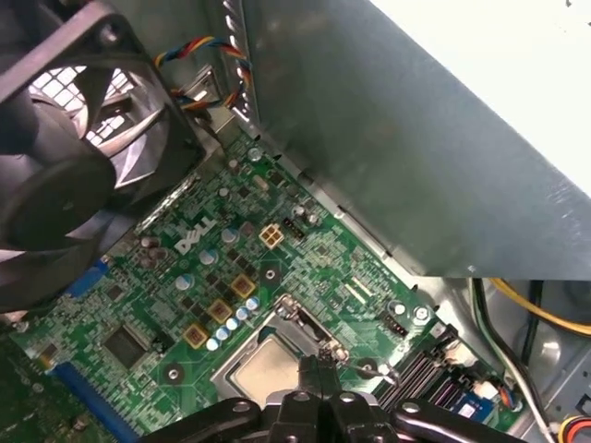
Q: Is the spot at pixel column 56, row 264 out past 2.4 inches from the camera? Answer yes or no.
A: Yes.
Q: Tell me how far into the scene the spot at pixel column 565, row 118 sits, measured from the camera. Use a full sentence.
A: The spot at pixel column 565, row 118 appears at a camera distance of 2.9 inches.
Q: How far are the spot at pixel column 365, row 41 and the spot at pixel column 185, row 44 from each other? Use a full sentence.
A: A straight line from the spot at pixel column 365, row 41 to the spot at pixel column 185, row 44 would be 3.1 inches long.
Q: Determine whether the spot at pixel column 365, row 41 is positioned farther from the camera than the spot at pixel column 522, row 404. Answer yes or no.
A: No.
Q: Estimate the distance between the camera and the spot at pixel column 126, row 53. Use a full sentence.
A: Looking through the camera, the spot at pixel column 126, row 53 is about 3.2 inches away.
